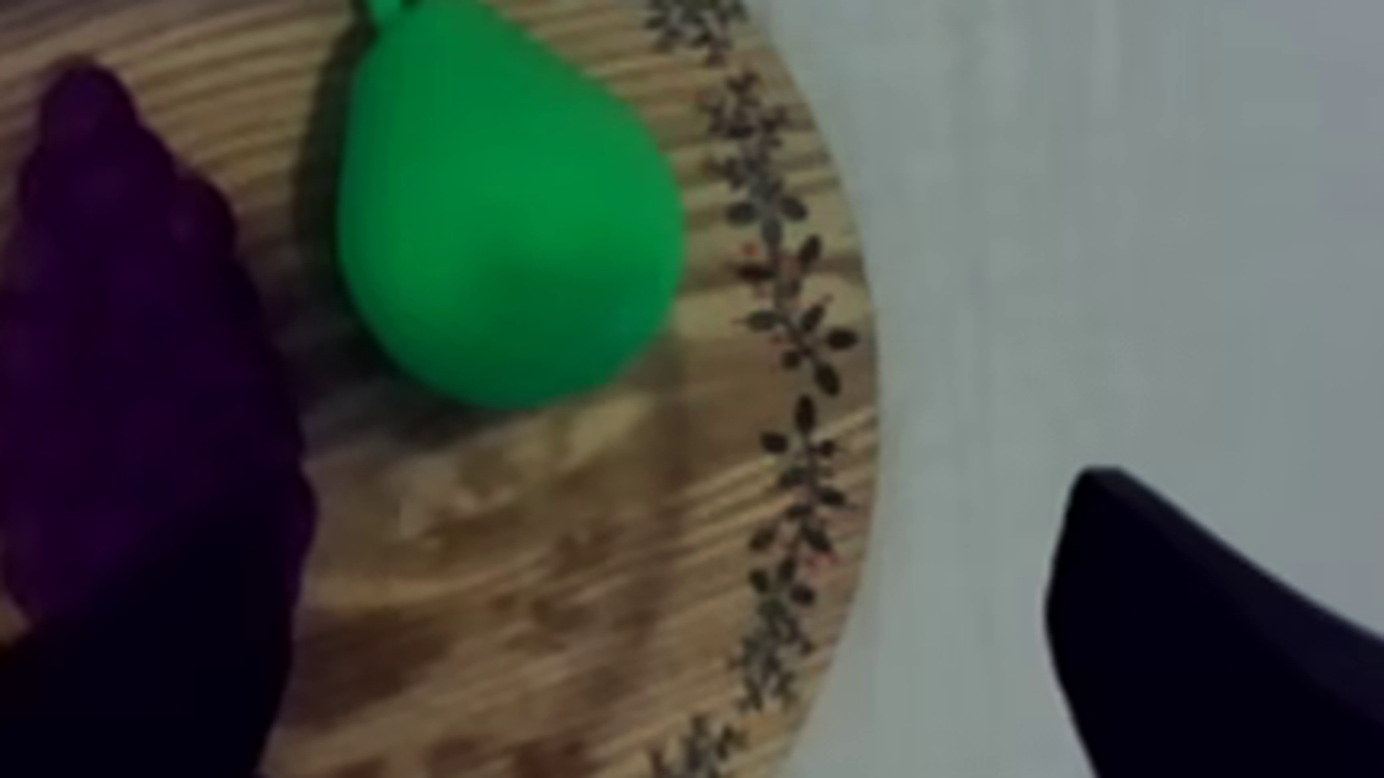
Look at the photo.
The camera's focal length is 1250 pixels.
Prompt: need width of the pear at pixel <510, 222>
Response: About 69 mm.

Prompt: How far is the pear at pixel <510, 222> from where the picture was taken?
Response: About 236 mm.

